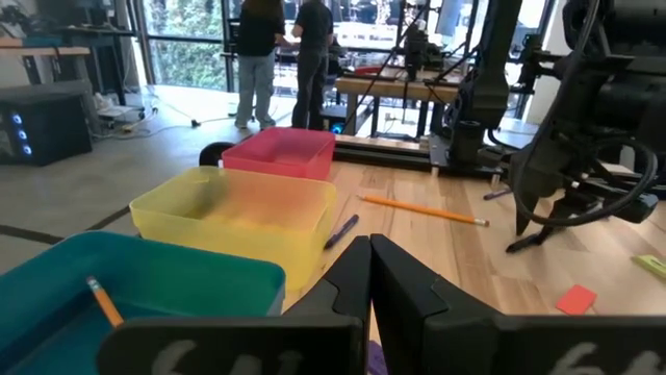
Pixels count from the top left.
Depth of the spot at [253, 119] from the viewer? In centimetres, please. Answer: Approx. 353.1 centimetres
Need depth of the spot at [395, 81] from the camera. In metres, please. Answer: Approx. 1.818 metres
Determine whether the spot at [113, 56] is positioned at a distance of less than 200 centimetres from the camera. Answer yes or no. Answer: No
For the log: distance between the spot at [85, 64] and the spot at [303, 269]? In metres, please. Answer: Approx. 3.820 metres
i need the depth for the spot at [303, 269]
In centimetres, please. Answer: Approx. 31.6 centimetres
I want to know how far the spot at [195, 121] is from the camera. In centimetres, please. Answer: Approx. 372.2 centimetres
